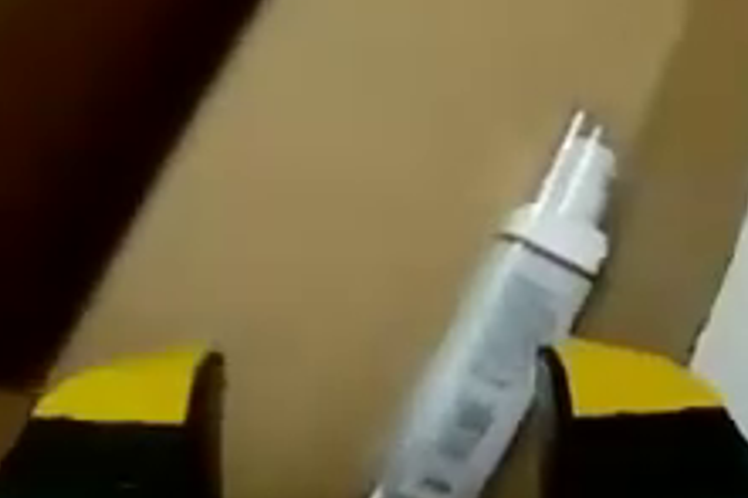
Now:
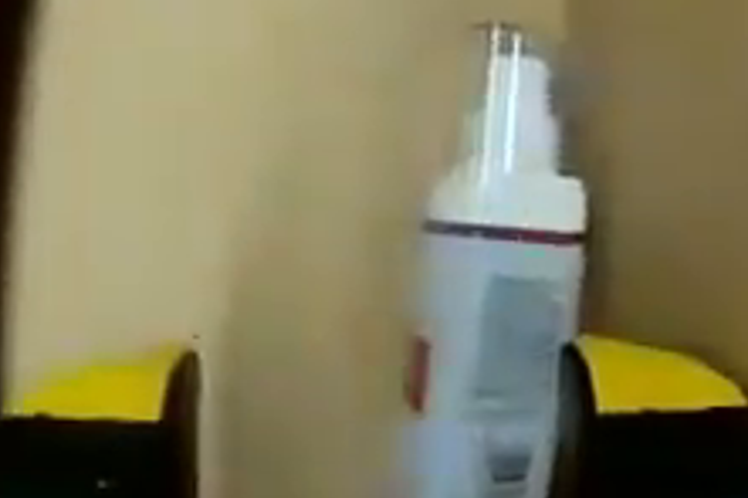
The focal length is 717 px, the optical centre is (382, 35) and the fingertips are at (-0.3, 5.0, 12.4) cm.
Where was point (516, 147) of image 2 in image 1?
[572, 201]
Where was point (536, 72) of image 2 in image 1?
[603, 156]
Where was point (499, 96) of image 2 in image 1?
[573, 161]
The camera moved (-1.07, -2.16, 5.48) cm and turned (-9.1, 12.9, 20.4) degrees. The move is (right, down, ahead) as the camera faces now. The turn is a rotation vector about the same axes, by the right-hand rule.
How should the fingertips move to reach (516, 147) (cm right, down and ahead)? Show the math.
Match in image 1: (572, 201)
Lens distortion: small
Without the rotation = (572, 201) rotated by (9.1, -12.9, -20.4) degrees = (431, 38)
Parallax in y = 38 − 147 = -109 px
Pixels from centre = 38 − 35 = 3 px
Depth = (focal length × move down − pixels from centre × move ahead) ÷ parallax = (717 × (-2.16) − 3 × 5.48) ÷ (-109) = (-1548.72 − 16.44) ÷ (-109) = -1565.16 ÷ (-109) = 14.4 cm
Right of the camera = (x − centre x) × depth ÷ focal length = (516 − 382) × 14.4 ÷ 717 = 2.7 cm
Down from the camera = (y − centre y) × depth ÷ focal length = (147 − 35) × 14.4 ÷ 717 = 2.2 cm
From the fingertips = (right, down, depth) − fingertips = (2.7, 2.2, 14.4) − (-0.3, 5.0, 12.4) = (3.0, -2.8, 2.0) cm
Between the fingers? no
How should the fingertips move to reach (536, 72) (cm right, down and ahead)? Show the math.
Match in image 1: (603, 156)
Lens distortion: too large to triangulate
Depth by eye ≈ 14.3 cm
Right of the camera = (x − centre x) × depth ÷ focal length = (536 − 382) × 14.3 ÷ 717 = 3.1 cm
Down from the camera = (y − centre y) × depth ÷ focal length = (72 − 35) × 14.3 ÷ 717 = 0.7 cm
From the fingertips = (right, down, depth) − fingertips = (3.1, 0.7, 14.3) − (-0.3, 5.0, 12.4) = (3.4, -4.3, 1.9) cm
Between the fingers? no
